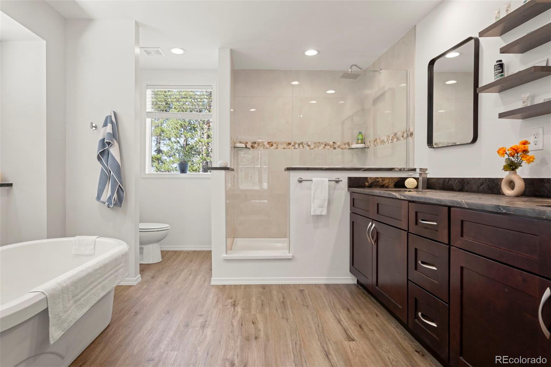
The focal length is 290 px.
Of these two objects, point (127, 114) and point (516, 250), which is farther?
point (127, 114)

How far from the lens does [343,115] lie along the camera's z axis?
3.44m

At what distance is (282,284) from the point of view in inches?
105

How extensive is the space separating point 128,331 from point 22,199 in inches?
58.7

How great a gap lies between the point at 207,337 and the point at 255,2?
2.46m

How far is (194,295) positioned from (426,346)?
1696mm

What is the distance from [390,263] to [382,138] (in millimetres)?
1694

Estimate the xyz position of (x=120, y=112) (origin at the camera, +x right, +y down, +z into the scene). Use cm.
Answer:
(-140, -64, 262)

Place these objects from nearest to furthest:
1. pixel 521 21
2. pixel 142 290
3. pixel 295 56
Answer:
1. pixel 521 21
2. pixel 142 290
3. pixel 295 56

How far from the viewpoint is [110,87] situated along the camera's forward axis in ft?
8.59

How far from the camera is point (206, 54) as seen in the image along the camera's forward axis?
335 cm

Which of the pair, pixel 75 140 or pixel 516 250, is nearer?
pixel 516 250

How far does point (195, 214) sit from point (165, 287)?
4.79ft

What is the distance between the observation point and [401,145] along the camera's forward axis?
2893 millimetres

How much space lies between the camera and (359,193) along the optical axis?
2.45 metres

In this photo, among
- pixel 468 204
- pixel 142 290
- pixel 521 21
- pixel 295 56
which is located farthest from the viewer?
pixel 295 56

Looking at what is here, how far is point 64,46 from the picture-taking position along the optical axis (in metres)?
2.60

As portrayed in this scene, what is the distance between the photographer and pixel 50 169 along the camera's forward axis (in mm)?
2430

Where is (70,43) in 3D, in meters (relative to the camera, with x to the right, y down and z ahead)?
(-1.84, -1.26, 2.61)

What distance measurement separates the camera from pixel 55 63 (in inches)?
97.6

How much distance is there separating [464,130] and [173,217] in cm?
339

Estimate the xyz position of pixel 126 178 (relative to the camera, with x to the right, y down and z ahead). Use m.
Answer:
(-1.35, -0.05, 2.64)
